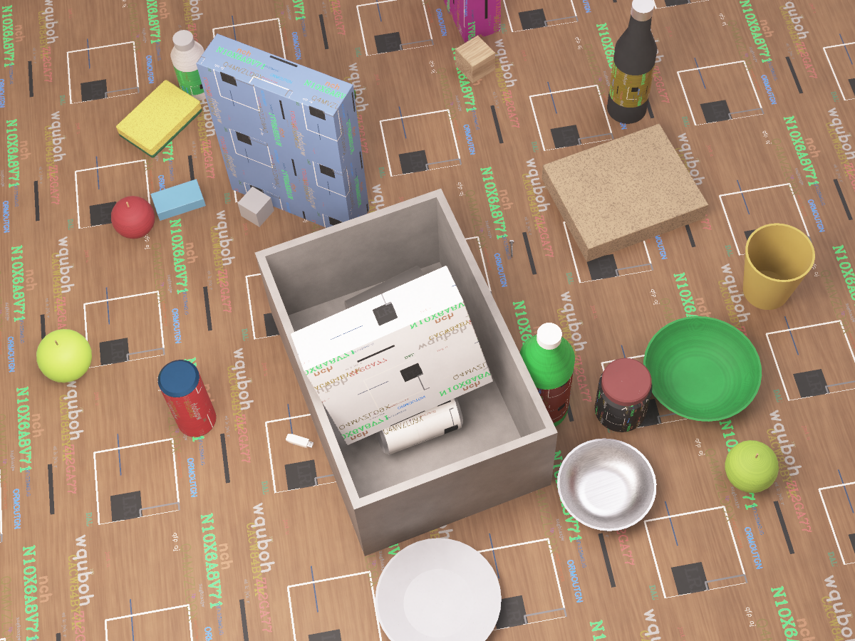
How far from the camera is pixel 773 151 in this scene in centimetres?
201.6

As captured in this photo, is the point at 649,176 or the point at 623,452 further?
the point at 649,176

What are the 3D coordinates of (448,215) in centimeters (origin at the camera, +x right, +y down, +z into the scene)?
(2.8, -13.8, 178.0)

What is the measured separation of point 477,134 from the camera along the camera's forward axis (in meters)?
2.048

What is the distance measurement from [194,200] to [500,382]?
1.762 feet

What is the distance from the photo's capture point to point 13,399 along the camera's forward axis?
1863mm

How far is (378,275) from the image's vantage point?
1.910m

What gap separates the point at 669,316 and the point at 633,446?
205 mm

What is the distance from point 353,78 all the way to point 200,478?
2.249 ft

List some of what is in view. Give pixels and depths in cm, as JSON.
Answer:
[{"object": "cube", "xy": [475, 59], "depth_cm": 206.1}, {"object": "jar", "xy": [623, 394], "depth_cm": 173.1}]

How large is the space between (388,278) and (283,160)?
0.733 feet

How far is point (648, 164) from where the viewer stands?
6.457 feet

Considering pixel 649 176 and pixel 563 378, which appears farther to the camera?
pixel 649 176

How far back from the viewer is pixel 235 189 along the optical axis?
2.008 m

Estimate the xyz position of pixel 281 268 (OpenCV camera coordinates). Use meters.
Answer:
(-0.193, -0.068, 1.800)

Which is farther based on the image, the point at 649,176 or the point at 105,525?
the point at 649,176

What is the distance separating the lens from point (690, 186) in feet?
6.390

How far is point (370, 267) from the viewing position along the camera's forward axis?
188.2cm
